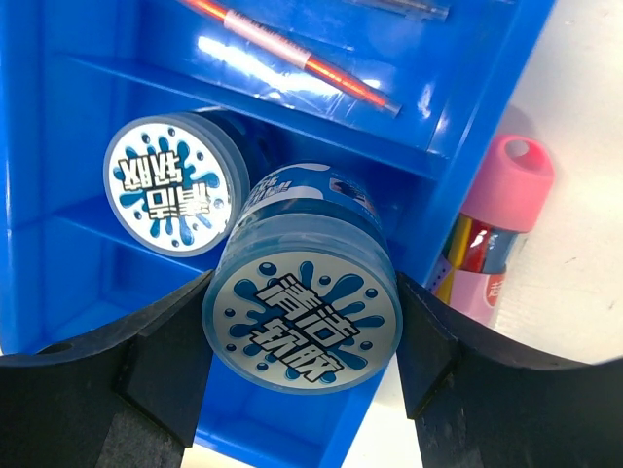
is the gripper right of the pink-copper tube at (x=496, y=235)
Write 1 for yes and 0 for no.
0
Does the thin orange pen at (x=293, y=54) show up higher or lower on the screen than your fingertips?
The thin orange pen at (x=293, y=54) is higher in the shot.
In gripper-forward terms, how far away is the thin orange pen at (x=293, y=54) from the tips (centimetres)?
About 11.9 centimetres, forward only.
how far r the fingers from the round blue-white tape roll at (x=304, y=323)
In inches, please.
1.4 inches in a straight line.
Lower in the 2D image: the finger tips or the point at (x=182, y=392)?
The point at (x=182, y=392) is lower in the 2D image.
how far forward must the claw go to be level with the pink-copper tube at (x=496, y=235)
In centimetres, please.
About 3.7 centimetres.
